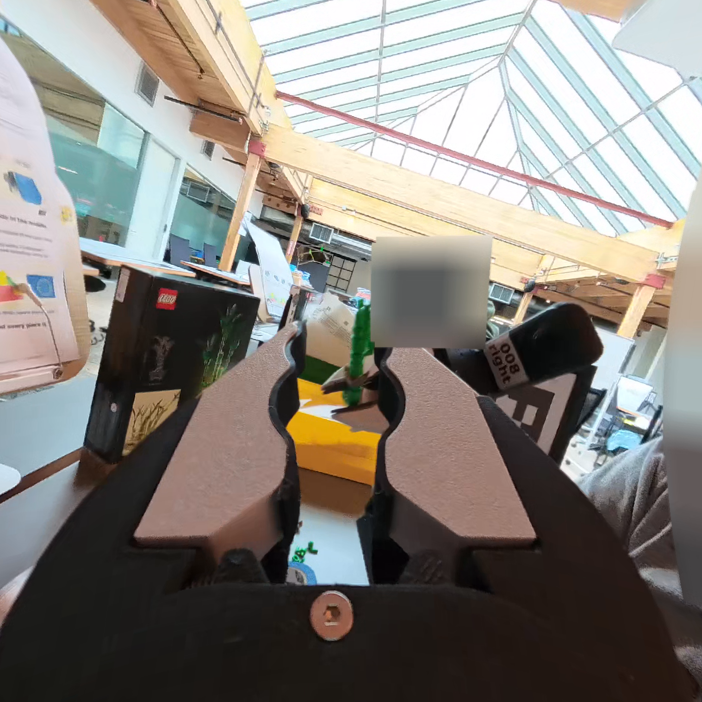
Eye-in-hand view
| greater camera distance (pixel <421, 377>, pixel <567, 478>) | pixel <421, 377> |
| farther from lens, pixel <108, 66> or pixel <386, 545> | pixel <108, 66> |
| pixel <202, 327> camera depth (centimetres) | 50 |
| depth to pixel <569, 338> (centimetres) | 25 |
| pixel <117, 46> distance from lens (centimetres) | 464 |
| d(pixel <386, 545>, pixel <421, 377>) (centimetres) | 35 |
